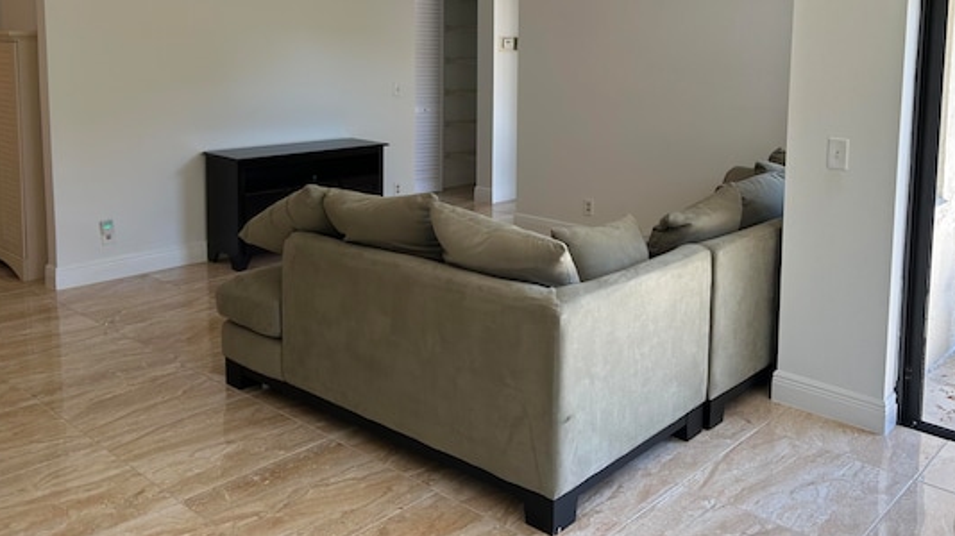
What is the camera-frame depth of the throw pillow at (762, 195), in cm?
391.4
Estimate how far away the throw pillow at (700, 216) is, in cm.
355.5
